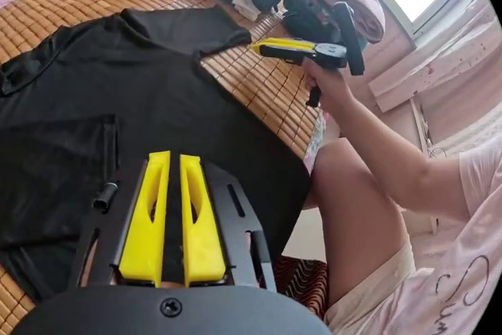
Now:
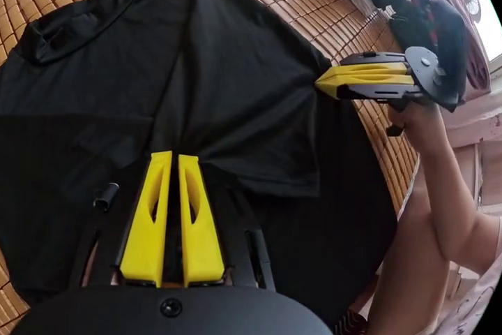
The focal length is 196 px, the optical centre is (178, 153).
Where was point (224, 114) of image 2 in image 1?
[122, 107]
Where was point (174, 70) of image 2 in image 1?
[90, 88]
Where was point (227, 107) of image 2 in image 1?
[124, 103]
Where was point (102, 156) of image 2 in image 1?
[50, 143]
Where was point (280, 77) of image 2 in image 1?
[160, 79]
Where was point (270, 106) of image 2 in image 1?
[153, 97]
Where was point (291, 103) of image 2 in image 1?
[168, 93]
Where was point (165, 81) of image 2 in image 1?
[85, 95]
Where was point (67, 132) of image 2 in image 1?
[27, 133]
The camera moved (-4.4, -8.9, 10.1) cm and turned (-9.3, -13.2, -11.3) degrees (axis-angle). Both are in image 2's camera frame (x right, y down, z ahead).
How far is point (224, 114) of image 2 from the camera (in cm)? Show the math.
Match in image 1: (122, 107)
Lens distortion: small
Corrected for the turn = (122, 107) rotated by (9.3, 13.2, 11.3) degrees = (180, 68)
Disparity in y = 68 - 114 = -46 px
Pixels from centre = 68 - 153 = -85 px
Depth = (focal length × move down - pixels from centre × move ahead) / disparity = (196 × (-8.9) - (-85) × 10.1) / (-46) = (-1744.4 - (-858.5)) / (-46) = -885.9 / (-46) = 19.3 cm
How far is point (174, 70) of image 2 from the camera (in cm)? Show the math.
Match in image 1: (90, 88)
Lens distortion: too large to triangulate
Depth ≈ 19.0 cm
